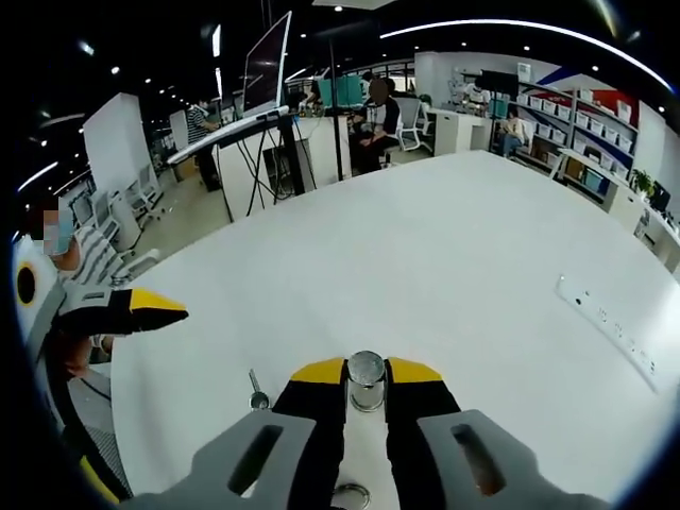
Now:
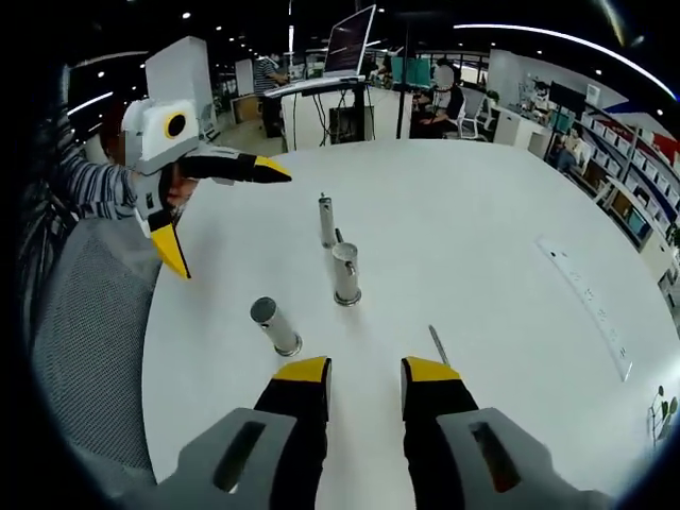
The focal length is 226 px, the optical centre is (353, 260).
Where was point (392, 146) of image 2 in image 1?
[338, 192]
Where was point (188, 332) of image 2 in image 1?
out of view
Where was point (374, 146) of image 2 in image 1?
[319, 194]
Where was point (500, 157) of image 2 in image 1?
[467, 170]
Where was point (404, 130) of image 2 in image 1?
[344, 157]
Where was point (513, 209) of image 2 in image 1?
[515, 249]
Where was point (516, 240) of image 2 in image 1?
[536, 301]
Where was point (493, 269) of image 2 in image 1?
[525, 370]
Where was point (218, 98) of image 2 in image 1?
[157, 156]
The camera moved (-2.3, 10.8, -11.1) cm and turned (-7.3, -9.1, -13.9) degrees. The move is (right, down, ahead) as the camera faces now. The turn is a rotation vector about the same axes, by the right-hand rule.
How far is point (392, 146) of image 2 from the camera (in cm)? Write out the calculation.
Same point in image 1: (338, 192)
Lens distortion: too large to triangulate
Depth by eye ≈ 51.4 cm
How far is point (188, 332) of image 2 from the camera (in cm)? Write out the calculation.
Same point in image 1: out of view, so can't triangulate
Depth by eye ≈ 18.5 cm
